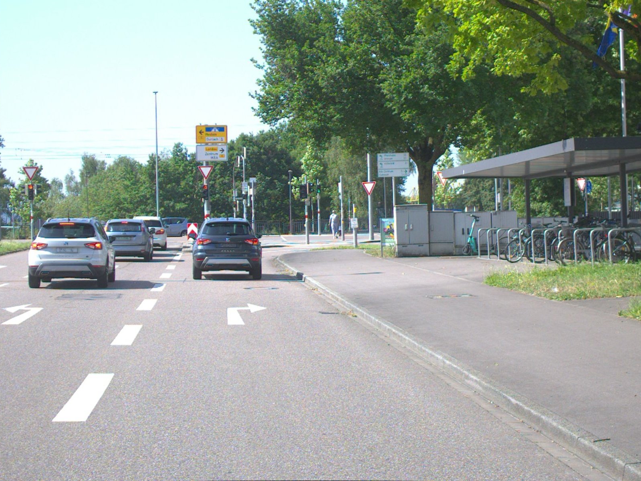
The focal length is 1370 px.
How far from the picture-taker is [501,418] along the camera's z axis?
10.8 metres

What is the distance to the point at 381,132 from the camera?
47.4 meters

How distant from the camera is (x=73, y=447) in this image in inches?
362

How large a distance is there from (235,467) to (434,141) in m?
38.0

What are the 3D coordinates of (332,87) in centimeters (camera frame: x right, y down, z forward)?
(40, -495, 4480)

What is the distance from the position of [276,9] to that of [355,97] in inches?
162

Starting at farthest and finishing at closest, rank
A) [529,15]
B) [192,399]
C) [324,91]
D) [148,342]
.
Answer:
1. [324,91]
2. [529,15]
3. [148,342]
4. [192,399]

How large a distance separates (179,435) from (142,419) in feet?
2.70

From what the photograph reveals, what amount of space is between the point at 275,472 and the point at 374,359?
265 inches

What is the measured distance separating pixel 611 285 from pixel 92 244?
37.2 feet

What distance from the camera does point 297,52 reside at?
44.1 meters

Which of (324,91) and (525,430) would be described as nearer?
(525,430)

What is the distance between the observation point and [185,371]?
45.7 ft

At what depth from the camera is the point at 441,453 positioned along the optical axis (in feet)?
30.0

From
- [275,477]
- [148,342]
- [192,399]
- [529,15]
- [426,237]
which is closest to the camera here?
[275,477]

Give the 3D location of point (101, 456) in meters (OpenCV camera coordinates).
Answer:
(-1.42, 1.39, 8.90)

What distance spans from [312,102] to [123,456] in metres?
35.9

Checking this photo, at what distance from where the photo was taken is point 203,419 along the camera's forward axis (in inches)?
415

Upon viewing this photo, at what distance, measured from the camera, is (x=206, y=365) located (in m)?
14.4

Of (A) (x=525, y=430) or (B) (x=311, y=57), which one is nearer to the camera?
(A) (x=525, y=430)

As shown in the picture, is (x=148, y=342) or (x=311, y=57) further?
(x=311, y=57)

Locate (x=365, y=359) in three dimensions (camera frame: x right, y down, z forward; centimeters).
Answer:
(49, 130, 1510)

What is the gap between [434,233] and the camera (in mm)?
42595
